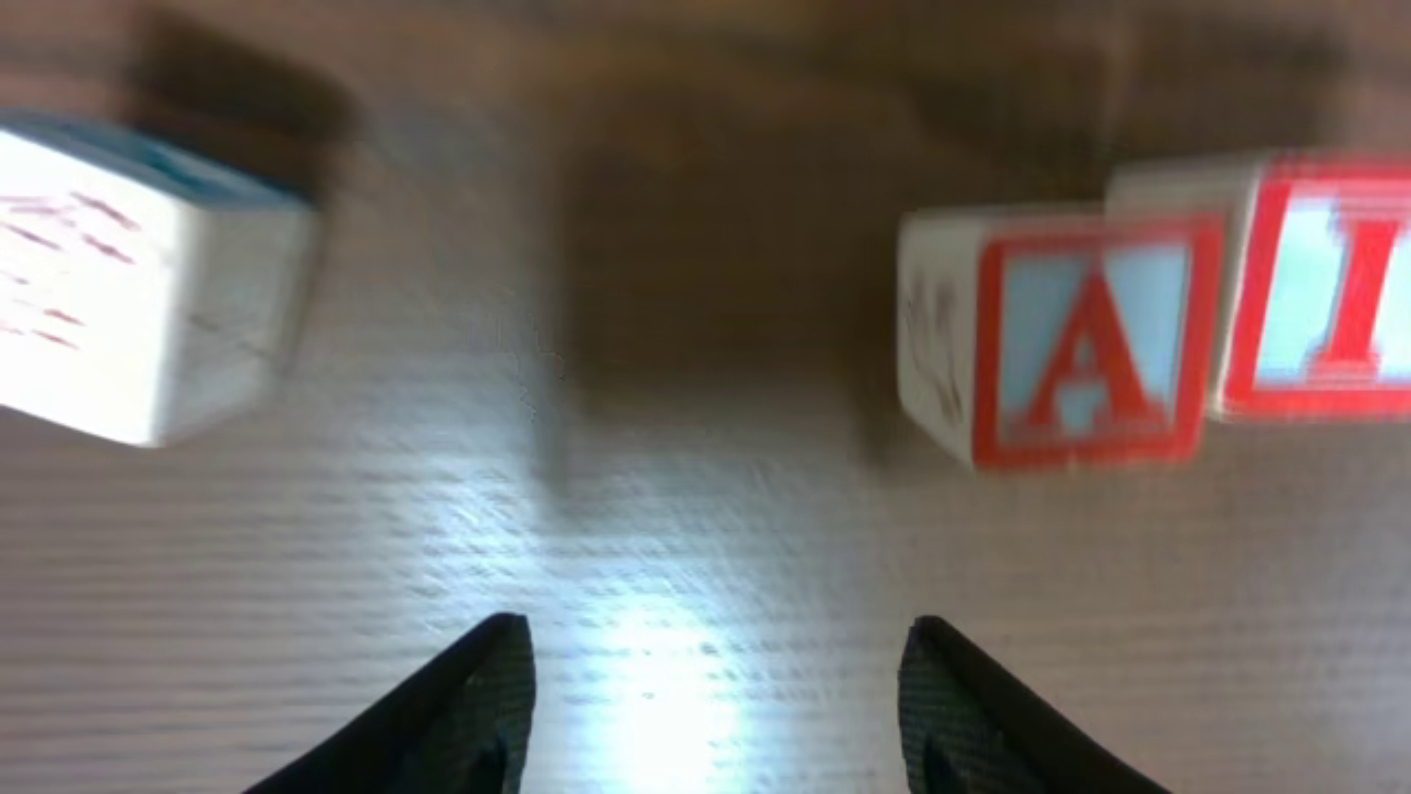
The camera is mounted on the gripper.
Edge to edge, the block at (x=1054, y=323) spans 40 millimeters.
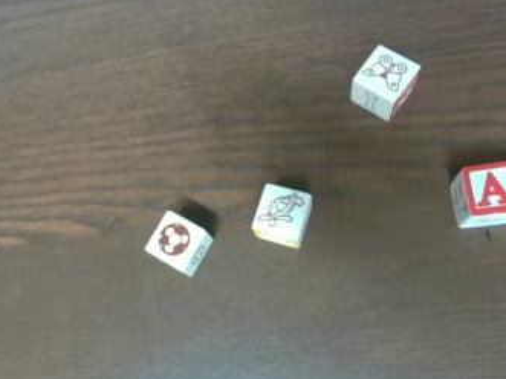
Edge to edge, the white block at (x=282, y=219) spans 32 millimeters.
